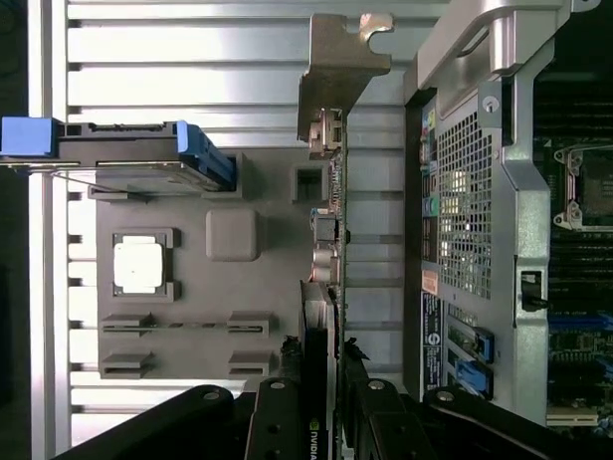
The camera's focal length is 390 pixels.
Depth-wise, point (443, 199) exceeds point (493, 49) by 0.09 m.
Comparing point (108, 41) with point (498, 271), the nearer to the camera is point (498, 271).
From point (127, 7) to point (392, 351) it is 0.40 m.
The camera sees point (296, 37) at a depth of 0.36 m.
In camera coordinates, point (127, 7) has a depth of 0.36 m.
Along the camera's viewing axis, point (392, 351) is 0.36 m out.
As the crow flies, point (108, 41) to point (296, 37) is 0.17 m.
